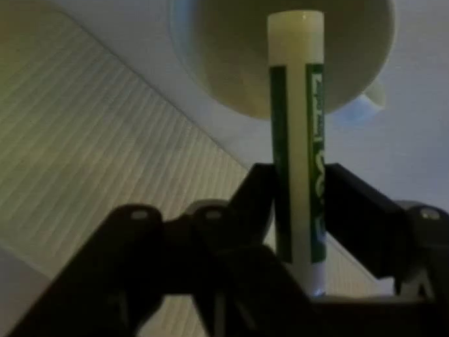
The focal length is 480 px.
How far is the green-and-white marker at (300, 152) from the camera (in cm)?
14.4
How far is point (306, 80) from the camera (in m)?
0.144
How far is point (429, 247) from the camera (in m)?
0.104
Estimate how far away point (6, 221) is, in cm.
18.9
